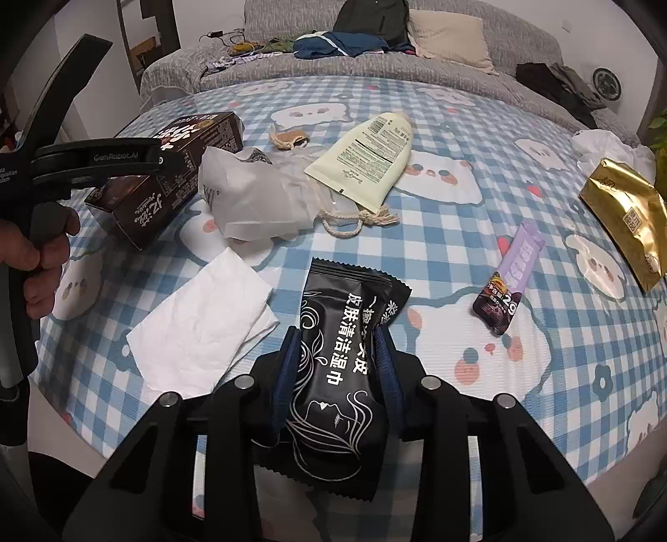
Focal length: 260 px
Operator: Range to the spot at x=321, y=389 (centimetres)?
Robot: 10.4 cm
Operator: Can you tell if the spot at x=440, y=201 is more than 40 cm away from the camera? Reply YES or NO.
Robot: NO
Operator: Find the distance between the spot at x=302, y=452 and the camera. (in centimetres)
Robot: 8.9 cm
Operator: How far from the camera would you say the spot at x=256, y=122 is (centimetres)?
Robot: 27.5 cm
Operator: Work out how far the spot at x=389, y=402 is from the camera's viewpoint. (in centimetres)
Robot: 8.0 cm
